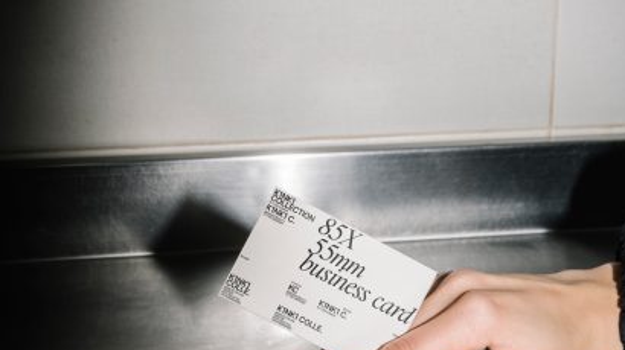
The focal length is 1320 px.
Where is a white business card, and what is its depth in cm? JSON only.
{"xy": [325, 280], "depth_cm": 58.9}
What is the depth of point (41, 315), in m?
0.745
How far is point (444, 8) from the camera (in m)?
0.833
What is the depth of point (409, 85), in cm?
84.8
